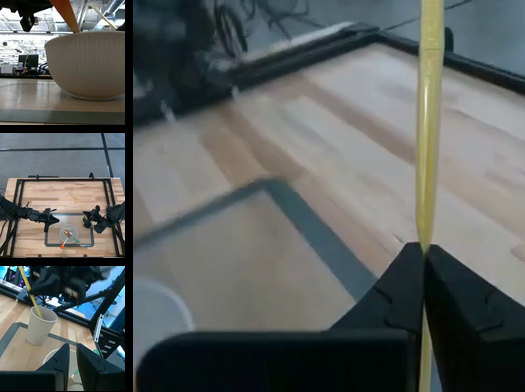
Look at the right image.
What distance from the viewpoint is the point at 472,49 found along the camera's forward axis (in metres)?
2.852

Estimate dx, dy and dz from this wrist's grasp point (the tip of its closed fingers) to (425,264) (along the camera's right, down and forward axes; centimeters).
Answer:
(-0.5, -0.2, -1.9)

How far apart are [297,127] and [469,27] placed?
11.218 feet

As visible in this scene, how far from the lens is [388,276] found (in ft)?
0.262

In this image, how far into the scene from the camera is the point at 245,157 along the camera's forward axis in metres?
0.477

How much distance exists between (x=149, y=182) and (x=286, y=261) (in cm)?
24.3

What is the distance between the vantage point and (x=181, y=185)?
458 millimetres

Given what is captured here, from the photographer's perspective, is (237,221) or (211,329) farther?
(237,221)

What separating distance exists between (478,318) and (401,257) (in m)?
0.035

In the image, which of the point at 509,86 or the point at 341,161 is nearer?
the point at 341,161

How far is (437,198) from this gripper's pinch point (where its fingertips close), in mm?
256

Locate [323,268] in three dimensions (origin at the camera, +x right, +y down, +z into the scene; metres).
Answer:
(-0.004, 0.063, 0.315)

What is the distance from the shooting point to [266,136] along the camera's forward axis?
509 mm

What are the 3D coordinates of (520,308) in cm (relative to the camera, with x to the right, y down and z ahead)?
(3.5, 2.1, 6.0)

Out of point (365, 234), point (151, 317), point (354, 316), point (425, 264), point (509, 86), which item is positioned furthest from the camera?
point (509, 86)

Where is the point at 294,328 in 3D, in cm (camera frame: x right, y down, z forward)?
(-2.5, 10.1, 27.8)

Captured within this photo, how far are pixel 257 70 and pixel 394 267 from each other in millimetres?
645

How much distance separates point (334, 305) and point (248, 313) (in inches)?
2.77

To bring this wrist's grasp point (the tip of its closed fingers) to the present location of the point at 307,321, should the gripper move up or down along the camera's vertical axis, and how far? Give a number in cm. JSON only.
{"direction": "down", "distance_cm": 7.8}

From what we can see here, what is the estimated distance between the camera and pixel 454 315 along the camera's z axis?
0.223 feet

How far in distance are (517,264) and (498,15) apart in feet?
12.954

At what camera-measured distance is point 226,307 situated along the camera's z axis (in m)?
0.307

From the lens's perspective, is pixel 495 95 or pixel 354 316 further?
pixel 495 95

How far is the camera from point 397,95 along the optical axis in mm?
535

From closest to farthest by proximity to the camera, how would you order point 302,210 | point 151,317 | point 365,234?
point 151,317 → point 365,234 → point 302,210

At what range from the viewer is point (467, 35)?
310.3 cm

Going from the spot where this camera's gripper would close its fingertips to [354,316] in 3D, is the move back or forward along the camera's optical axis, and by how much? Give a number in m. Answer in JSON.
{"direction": "back", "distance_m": 0.042}
